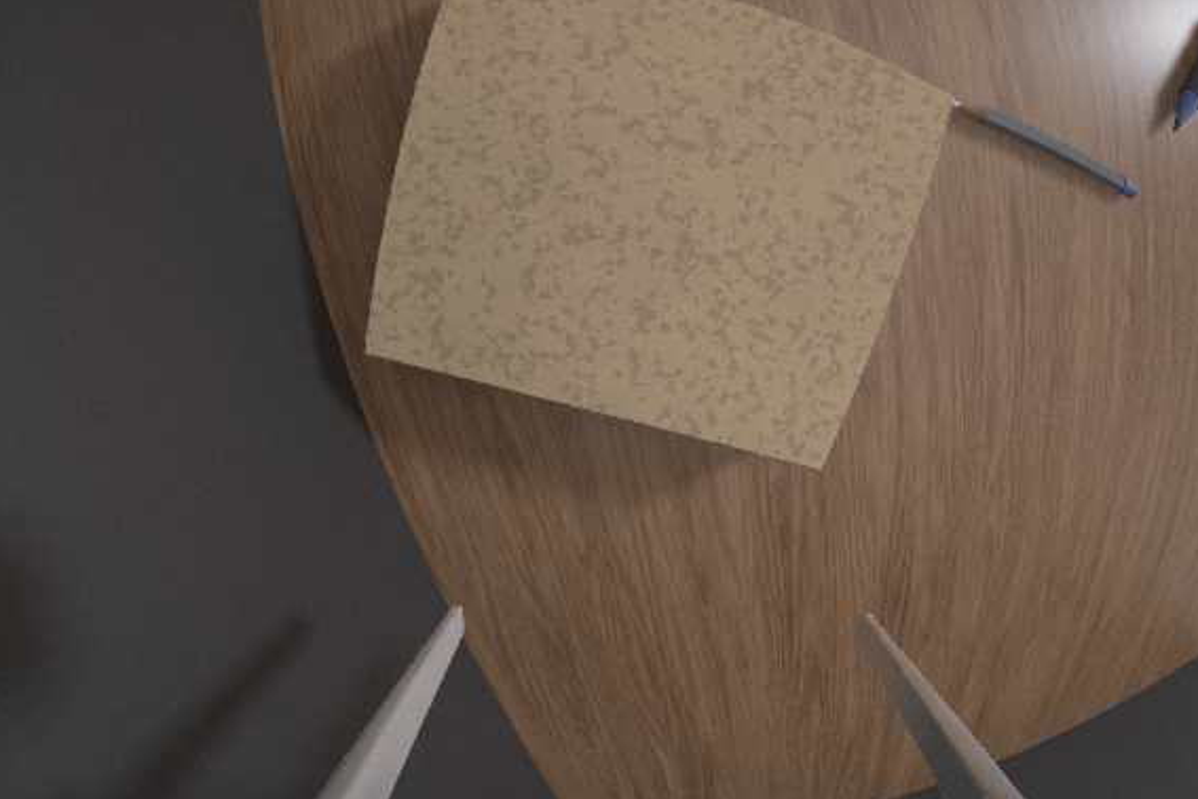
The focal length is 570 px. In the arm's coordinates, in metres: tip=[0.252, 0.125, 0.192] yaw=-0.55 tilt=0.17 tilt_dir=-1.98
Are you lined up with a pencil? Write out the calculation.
Pencil: pixel (1049, 146)
Spot straight below the gripper: (644, 418)
Offset right in the image ~ 0.189 m
Offset up in the image ~ 0.150 m
Image right, in the arm's axes = (cos(yaw), sin(yaw)) = (cos(-0.55), sin(-0.55)) = (0.853, -0.523)
Image up, in the arm's axes = (-sin(yaw), cos(yaw)) = (0.523, 0.853)
Move = offset right * image right + offset up * image up = 0.189 * (0.853, -0.523) + 0.150 * (0.523, 0.853) = (0.240, 0.029) m
New position = tip + move = (0.252, 0.125) + (0.240, 0.029) = (0.492, 0.154) m
Length of the move = sqrt(0.240**2 + 0.029**2) = 0.242 m
Lined up (within 0.02 m)? 0.242 >= 0.02, so no
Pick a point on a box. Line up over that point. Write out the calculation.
Box: pixel (649, 203)
Spot straight below the gripper: (644, 418)
Offset right in the image ~ -0.003 m
Offset up in the image ~ 0.095 m
Image right, in the arm's axes = (cos(yaw), sin(yaw)) = (cos(-0.55), sin(-0.55)) = (0.853, -0.523)
Image up, in the arm's axes = (-sin(yaw), cos(yaw)) = (0.523, 0.853)
Move = offset right * image right + offset up * image up = -0.003 * (0.853, -0.523) + 0.095 * (0.523, 0.853) = (0.047, 0.083) m
New position = tip + move = (0.252, 0.125) + (0.047, 0.083) = (0.299, 0.208) m
Length of the move = sqrt(0.047**2 + 0.083**2) = 0.095 m
Already lined up (within 0.02 m)? 0.095 >= 0.02, so no
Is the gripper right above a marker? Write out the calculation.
Marker: pixel (1184, 98)
Spot straight below the gripper: (644, 418)
Offset right in the image ~ 0.306 m
Offset up in the image ~ 0.213 m
Image right, in the arm's axes = (cos(yaw), sin(yaw)) = (cos(-0.55), sin(-0.55)) = (0.853, -0.523)
Image up, in the arm's axes = (-sin(yaw), cos(yaw)) = (0.523, 0.853)
Move = offset right * image right + offset up * image up = 0.306 * (0.853, -0.523) + 0.213 * (0.523, 0.853) = (0.372, 0.022) m
New position = tip + move = (0.252, 0.125) + (0.372, 0.022) = (0.624, 0.147) m
Length of the move = sqrt(0.372**2 + 0.022**2) = 0.373 m
Lined up (within 0.02 m)? 0.373 >= 0.02, so no
